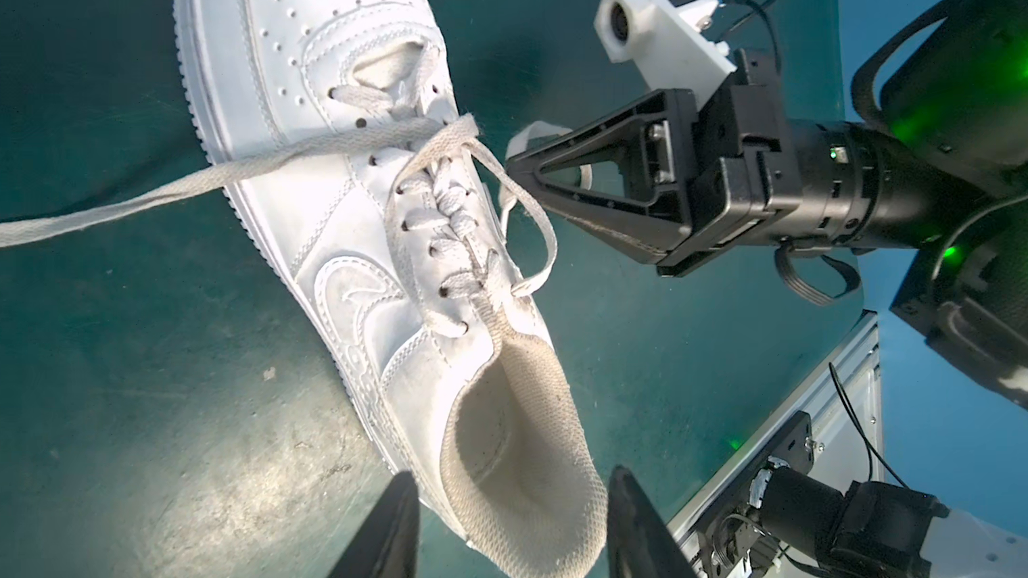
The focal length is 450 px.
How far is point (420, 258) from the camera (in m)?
0.158
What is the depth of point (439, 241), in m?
0.159
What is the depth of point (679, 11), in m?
0.223
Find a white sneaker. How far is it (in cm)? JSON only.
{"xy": [310, 43], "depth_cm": 16.0}
